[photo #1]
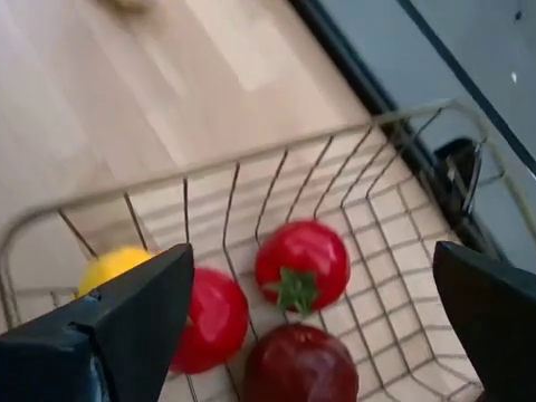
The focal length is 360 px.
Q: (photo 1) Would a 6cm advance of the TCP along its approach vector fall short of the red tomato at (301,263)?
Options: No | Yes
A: Yes
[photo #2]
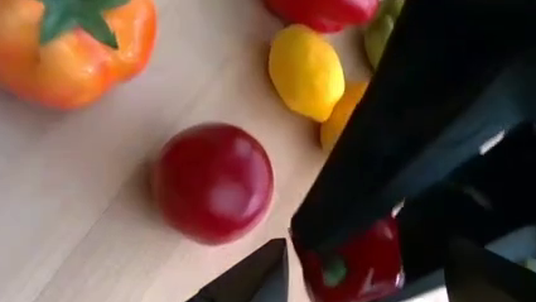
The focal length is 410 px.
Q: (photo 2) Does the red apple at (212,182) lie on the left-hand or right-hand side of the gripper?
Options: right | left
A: left
